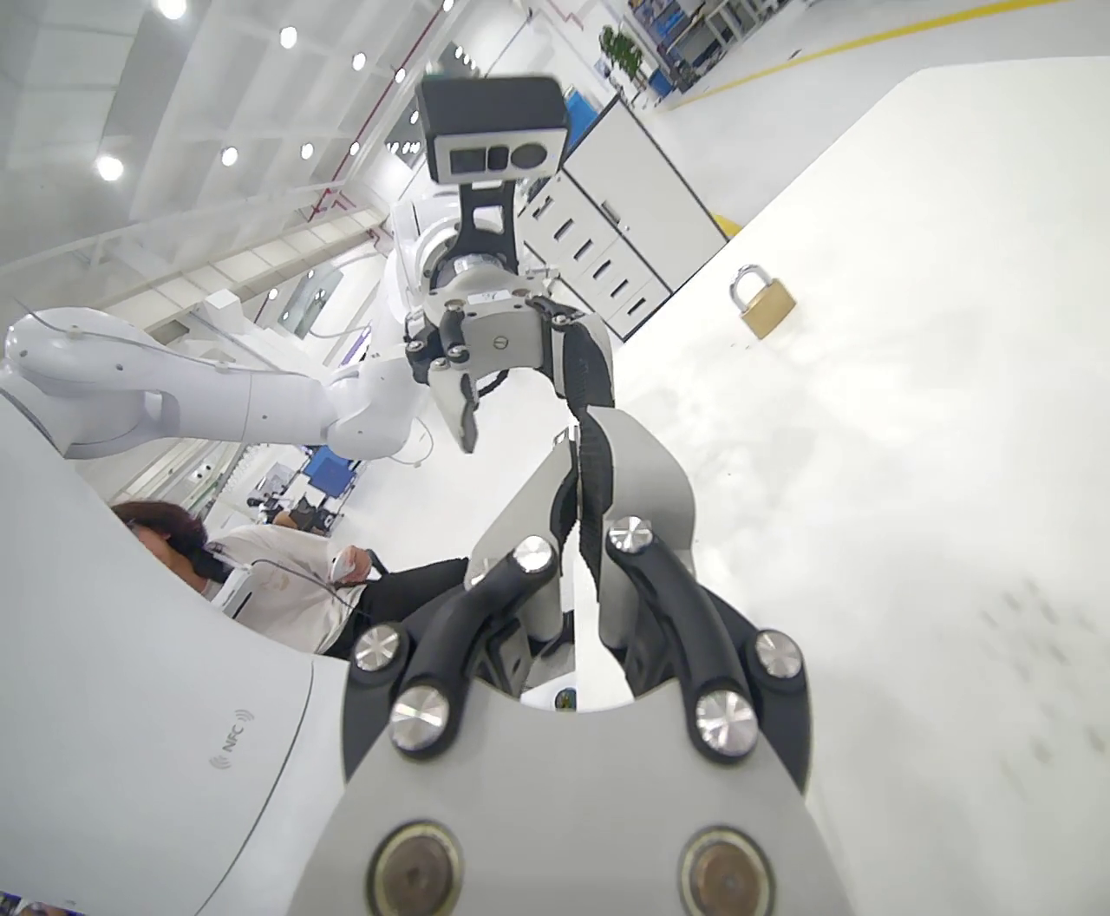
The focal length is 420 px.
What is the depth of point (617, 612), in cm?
9.0
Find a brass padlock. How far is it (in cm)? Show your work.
Position in the image: (773, 304)
Edges: (741, 314), (776, 279)
Span in the image = √((776 − 741)² + (314 − 279)²) = 49 px
Real span ≈ 4.1 cm
Depth = focal length × real span / span in the image = 420 × 4.1 / 49 = 35.1 cm
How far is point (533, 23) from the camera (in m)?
4.658
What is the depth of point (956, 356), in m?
0.232
